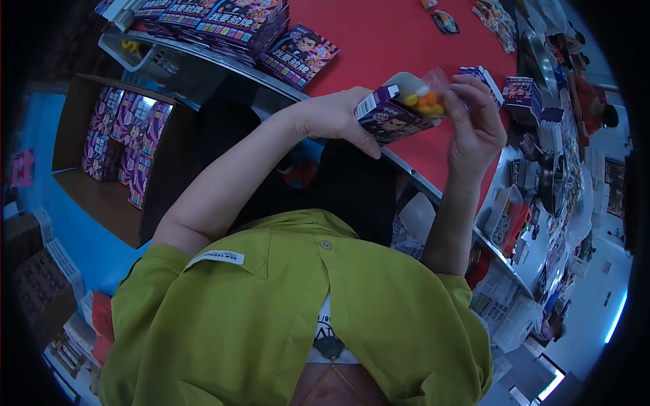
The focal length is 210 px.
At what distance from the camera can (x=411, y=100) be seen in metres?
0.18

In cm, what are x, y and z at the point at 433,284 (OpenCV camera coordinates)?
(13.2, 9.6, 20.7)

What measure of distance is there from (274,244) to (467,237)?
263mm

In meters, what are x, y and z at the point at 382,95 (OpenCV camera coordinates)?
(0.057, -0.101, 0.171)

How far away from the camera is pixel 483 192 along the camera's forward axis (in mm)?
386

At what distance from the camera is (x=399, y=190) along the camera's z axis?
0.84m

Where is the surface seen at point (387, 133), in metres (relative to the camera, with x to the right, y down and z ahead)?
(0.080, -0.084, 0.231)

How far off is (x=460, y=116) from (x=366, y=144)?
108 millimetres

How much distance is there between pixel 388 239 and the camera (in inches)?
17.08

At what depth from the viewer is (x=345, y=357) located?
0.460 feet

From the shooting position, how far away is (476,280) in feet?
2.98

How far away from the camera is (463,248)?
25.3cm

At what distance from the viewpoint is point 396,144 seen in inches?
46.81

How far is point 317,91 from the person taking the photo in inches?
11.29
